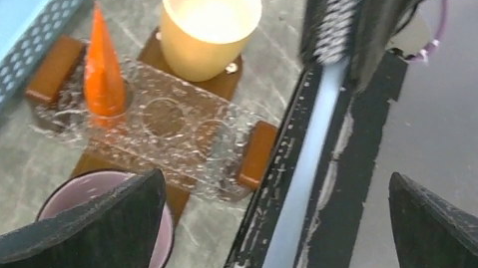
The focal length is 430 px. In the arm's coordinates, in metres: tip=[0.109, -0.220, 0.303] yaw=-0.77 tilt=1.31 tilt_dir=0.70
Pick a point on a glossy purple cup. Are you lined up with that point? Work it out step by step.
Glossy purple cup: pixel (90, 183)
Where the gripper would land, going straight down: (175, 264)
Gap right in the image: about -0.076 m
Gap up in the image: about 0.041 m
Image right, in the arm's axes = (cos(yaw), sin(yaw)) = (cos(-0.77), sin(-0.77)) = (0.718, -0.696)
Image up, in the arm's axes = (-sin(yaw), cos(yaw)) = (0.696, 0.718)
Move = gap right * image right + gap up * image up = -0.076 * (0.718, -0.696) + 0.041 * (0.696, 0.718) = (-0.026, 0.082) m
Goal = tip + move = (0.109, -0.220) + (-0.026, 0.082) = (0.083, -0.138) m
Length of the move = sqrt((-0.026)^2 + 0.082^2) = 0.086 m
Lined up (within 0.02 m)? 0.086 >= 0.02, so no
